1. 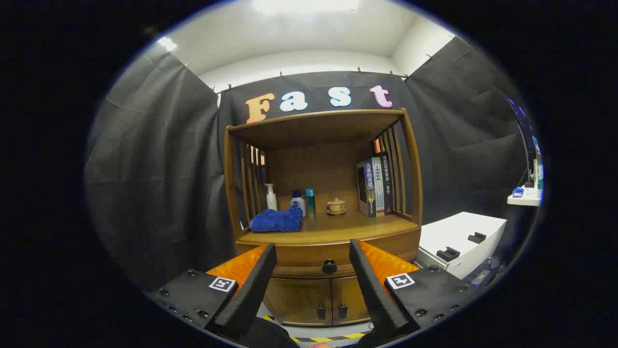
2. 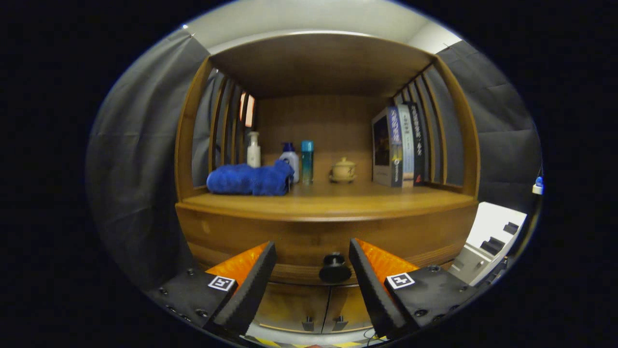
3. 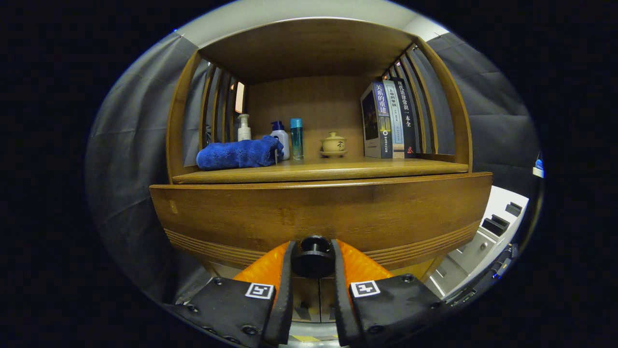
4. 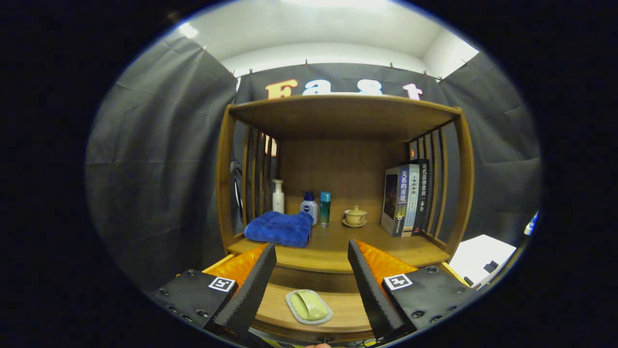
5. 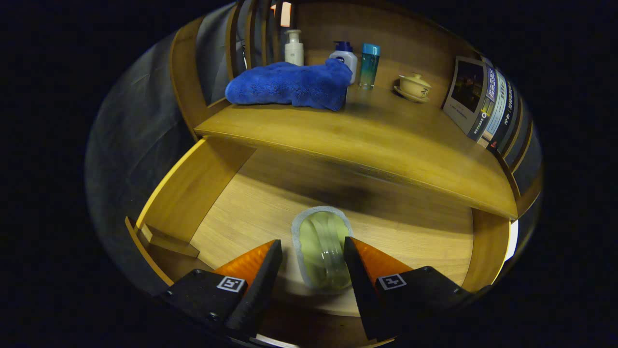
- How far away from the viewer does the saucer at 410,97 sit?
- About 10.2 inches
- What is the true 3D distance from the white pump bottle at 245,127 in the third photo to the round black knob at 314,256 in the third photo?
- About 19.8 inches
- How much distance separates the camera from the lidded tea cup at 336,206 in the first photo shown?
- About 26.7 inches
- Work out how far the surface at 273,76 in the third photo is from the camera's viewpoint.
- About 18.5 inches
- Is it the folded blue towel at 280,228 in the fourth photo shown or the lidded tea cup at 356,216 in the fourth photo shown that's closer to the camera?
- The folded blue towel
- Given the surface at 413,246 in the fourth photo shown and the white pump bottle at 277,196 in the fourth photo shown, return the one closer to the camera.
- The surface at 413,246 in the fourth photo shown
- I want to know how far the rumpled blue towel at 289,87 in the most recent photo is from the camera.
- About 6.1 inches
